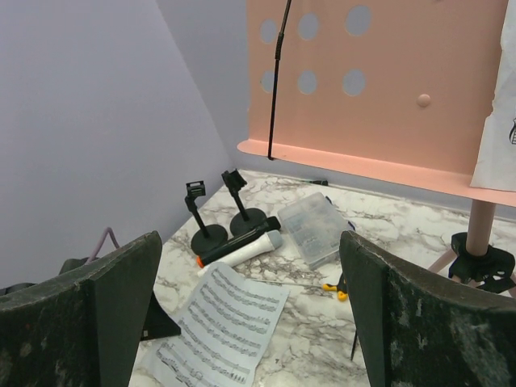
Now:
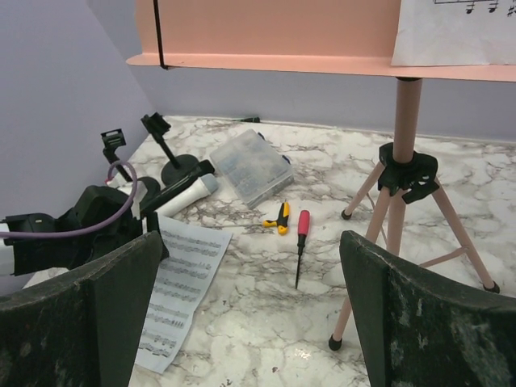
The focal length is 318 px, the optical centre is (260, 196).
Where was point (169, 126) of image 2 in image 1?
[245, 183]
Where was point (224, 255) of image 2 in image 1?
[281, 312]
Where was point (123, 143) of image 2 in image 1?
[203, 193]
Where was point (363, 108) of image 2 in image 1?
hidden
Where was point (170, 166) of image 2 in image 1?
[240, 217]
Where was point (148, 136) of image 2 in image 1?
[223, 187]
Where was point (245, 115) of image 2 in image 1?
[314, 178]
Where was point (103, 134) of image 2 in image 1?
[188, 184]
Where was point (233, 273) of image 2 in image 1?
[289, 332]
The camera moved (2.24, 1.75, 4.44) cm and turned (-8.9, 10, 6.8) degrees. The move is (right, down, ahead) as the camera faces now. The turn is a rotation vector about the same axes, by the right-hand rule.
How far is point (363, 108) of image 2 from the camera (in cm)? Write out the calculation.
Same point in image 1: hidden, so can't triangulate
Depth ~ 75.1 cm
